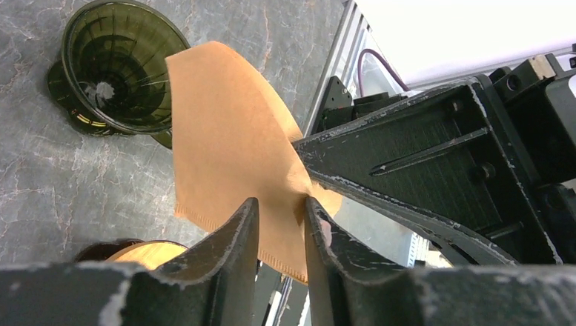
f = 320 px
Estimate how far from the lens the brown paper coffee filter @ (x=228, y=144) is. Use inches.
around 5.8in
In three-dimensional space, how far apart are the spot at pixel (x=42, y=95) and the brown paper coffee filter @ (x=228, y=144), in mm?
around 224mm
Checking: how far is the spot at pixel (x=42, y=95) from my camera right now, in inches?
around 10.5in
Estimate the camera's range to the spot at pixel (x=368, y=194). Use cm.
around 13.3cm
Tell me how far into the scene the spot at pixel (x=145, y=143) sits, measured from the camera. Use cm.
around 33.1cm
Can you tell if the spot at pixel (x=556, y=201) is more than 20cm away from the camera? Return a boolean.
false
